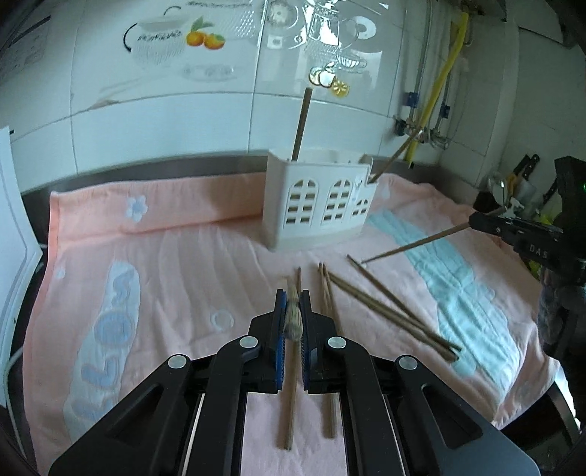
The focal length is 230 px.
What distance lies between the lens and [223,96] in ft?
1.04

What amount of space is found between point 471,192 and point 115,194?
88.8 cm

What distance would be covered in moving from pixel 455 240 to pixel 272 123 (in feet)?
1.61

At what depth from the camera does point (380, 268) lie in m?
0.35

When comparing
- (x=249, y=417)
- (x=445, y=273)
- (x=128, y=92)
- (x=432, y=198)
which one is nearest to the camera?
(x=249, y=417)

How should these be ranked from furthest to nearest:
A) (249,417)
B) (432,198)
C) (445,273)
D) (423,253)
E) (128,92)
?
1. (432,198)
2. (423,253)
3. (445,273)
4. (128,92)
5. (249,417)

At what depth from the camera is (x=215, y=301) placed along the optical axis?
25.7 cm

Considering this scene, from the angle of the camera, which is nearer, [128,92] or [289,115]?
[128,92]

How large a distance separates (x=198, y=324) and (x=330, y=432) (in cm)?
17.5

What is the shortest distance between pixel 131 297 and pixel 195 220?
0.17 meters

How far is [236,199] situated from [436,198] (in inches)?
22.36

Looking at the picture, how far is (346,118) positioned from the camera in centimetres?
43.7

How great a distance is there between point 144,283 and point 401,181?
0.61 meters

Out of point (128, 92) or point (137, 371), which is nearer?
point (137, 371)

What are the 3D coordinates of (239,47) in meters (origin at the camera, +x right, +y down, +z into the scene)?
(-0.086, -0.308, 0.273)

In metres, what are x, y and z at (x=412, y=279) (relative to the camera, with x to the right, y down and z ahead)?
(0.197, 0.067, 0.339)

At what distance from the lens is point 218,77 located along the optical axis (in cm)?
29.4

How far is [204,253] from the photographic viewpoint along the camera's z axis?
0.32 meters

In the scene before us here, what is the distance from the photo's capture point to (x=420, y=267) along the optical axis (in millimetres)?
366

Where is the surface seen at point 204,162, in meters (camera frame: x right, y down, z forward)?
(-0.147, -0.125, 0.349)

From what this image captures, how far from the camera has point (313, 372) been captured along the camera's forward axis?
67 millimetres

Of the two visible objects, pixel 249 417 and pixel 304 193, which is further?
pixel 304 193

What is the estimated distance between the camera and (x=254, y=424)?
0.15 metres
